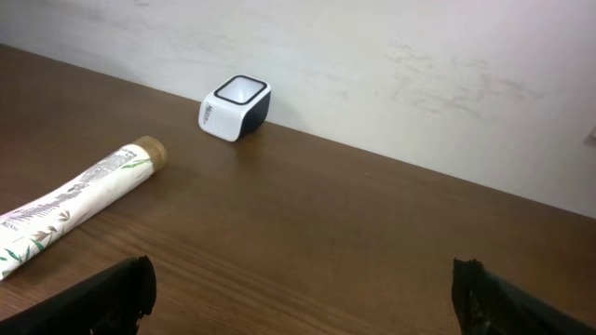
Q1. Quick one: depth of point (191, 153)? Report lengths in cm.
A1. 47.8 centimetres from the camera.

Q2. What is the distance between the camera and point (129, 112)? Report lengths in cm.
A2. The camera is 56.3 centimetres from point (129, 112).

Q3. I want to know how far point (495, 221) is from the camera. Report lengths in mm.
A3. Around 478 millimetres.

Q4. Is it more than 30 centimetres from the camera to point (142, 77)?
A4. yes

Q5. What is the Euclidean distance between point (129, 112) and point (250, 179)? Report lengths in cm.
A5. Best guess: 29.6 centimetres.

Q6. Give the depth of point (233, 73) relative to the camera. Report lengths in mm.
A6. 626 millimetres.

